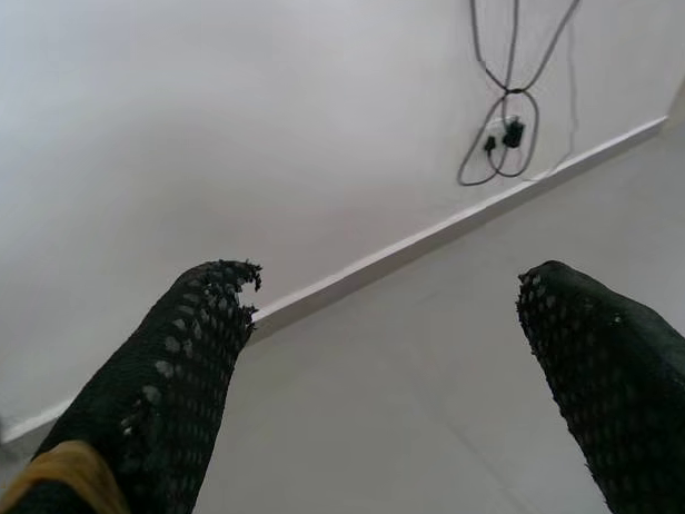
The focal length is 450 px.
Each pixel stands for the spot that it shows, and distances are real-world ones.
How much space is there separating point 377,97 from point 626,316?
0.851m

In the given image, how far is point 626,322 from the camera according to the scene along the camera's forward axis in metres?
0.071

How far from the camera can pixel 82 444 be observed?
78mm

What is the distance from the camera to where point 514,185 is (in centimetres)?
132.8

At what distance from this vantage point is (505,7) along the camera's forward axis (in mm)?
920

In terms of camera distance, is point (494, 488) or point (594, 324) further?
point (494, 488)

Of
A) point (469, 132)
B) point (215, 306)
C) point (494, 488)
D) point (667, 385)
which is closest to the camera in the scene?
point (667, 385)

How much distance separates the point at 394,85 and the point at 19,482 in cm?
88.9

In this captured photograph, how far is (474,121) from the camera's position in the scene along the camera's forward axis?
1068mm

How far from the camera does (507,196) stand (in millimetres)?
1340

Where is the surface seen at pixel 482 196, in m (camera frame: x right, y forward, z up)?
(0.393, 1.265, 0.171)

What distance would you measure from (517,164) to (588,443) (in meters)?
1.320

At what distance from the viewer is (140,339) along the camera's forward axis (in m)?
0.073

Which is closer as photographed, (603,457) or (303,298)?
(603,457)

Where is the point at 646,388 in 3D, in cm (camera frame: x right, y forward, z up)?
(4.3, 6.4, -1.9)

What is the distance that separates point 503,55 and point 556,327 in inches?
42.23

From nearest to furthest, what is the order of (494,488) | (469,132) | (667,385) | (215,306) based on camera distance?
1. (667,385)
2. (215,306)
3. (494,488)
4. (469,132)

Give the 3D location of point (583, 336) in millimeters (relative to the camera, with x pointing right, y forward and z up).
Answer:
(42, 78, -14)

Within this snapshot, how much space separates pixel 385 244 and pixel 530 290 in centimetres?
103.8

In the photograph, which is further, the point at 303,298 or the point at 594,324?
the point at 303,298

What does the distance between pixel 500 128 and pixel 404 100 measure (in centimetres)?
37.0

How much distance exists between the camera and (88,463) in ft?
0.245

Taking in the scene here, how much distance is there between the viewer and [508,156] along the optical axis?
123.3 centimetres
